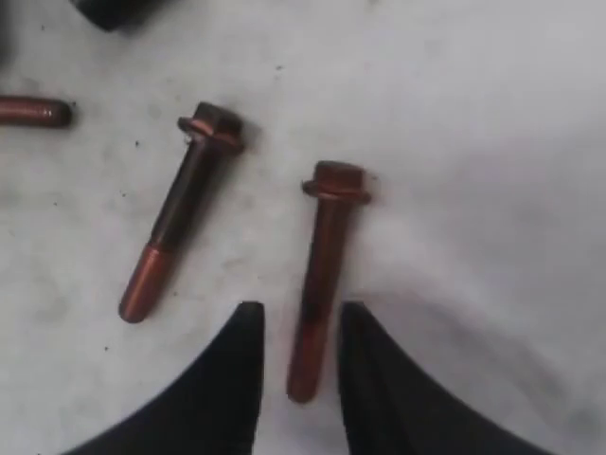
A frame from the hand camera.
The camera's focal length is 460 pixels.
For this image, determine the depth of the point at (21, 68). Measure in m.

0.158 m.

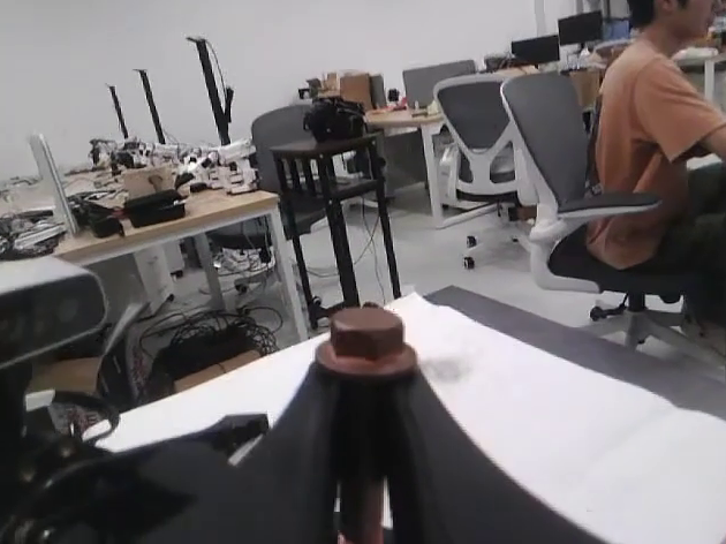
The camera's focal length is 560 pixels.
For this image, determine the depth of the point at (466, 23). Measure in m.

5.690 m.

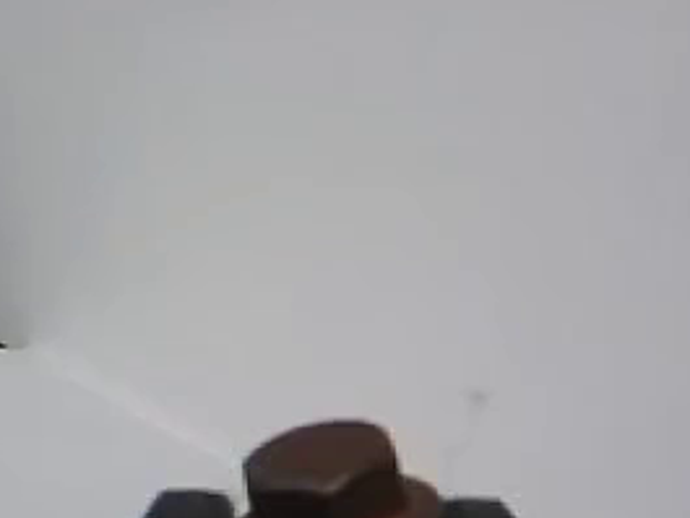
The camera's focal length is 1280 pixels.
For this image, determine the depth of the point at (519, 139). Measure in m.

0.698 m.

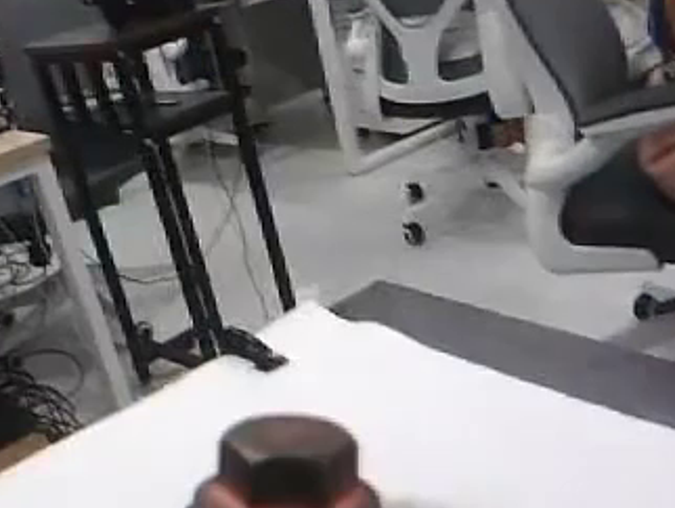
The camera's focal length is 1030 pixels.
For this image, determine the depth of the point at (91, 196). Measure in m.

2.472 m.

